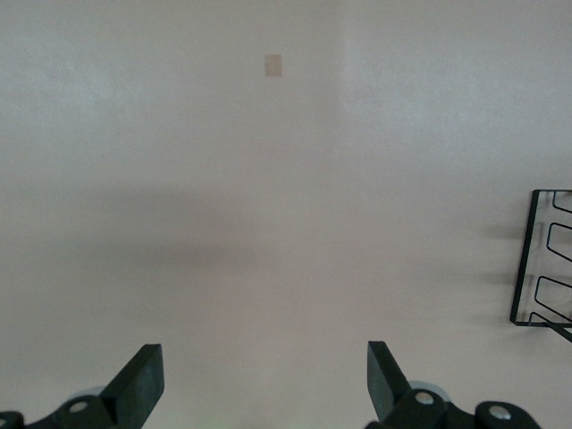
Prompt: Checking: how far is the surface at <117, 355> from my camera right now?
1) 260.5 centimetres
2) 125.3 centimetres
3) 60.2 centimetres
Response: 3

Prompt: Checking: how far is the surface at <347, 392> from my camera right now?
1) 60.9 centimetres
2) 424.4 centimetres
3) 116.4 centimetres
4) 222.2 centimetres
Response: 1

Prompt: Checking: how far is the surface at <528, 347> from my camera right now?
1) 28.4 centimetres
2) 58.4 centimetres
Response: 2

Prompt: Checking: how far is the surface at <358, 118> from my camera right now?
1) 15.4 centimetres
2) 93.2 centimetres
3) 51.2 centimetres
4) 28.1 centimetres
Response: 3

